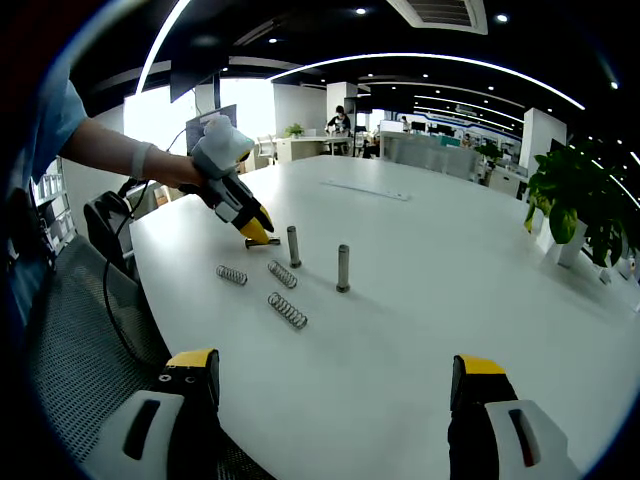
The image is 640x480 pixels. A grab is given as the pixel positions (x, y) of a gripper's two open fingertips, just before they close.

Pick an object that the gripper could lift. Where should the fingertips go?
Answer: [[329, 270], [356, 269]]

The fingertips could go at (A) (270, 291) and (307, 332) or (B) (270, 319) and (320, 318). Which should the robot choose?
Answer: A

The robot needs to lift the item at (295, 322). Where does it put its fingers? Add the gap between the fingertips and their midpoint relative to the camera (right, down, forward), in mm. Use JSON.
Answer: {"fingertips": [[272, 319], [297, 302]], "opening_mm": 36, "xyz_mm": [-49, 61, 224]}

